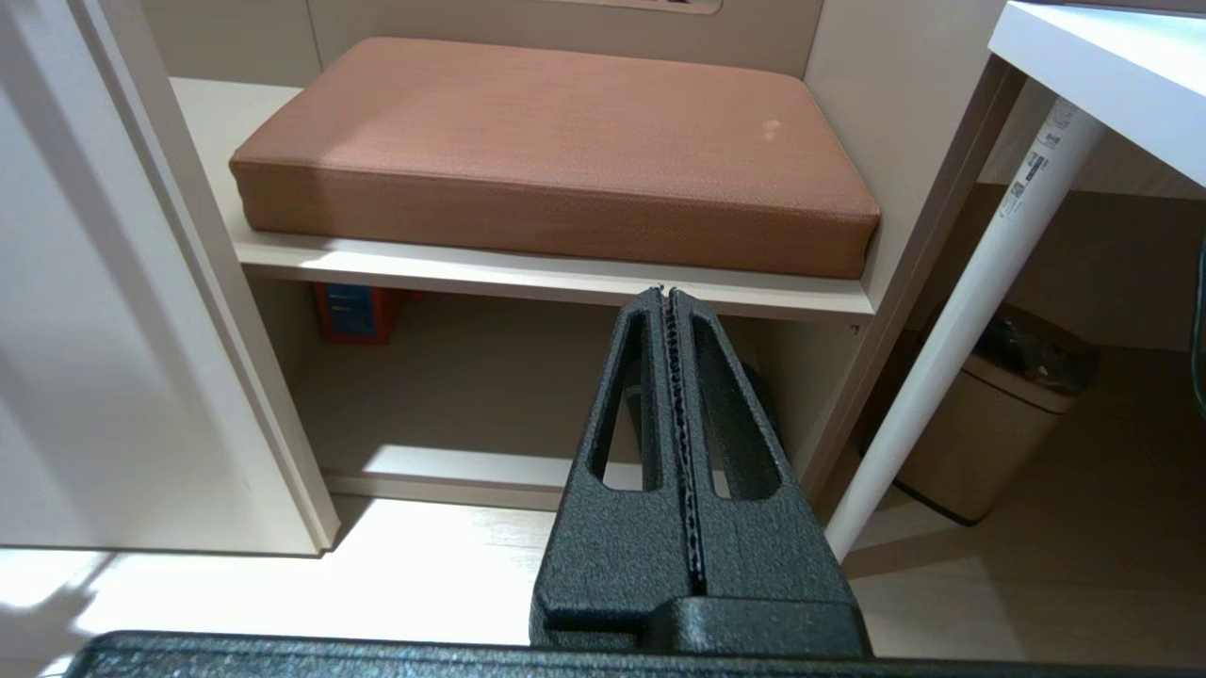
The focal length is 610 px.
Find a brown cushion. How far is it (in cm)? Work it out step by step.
Position in the image: (458, 144)
Edge pixels: (260, 128), (859, 177)
Size in pixels = √((859 - 260)² + (177 - 128)²) = 601 px
True size ≈ 67.5 cm
Depth = focal length × true size / size in pixels = 610 × 67.5 / 601 = 68.5 cm
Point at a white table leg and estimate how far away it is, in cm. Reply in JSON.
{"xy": [1069, 133], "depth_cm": 43.8}
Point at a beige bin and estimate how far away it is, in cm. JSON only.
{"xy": [999, 412], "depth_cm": 82.2}
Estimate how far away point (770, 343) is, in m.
1.014
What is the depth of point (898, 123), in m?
0.619
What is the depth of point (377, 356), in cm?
104.4
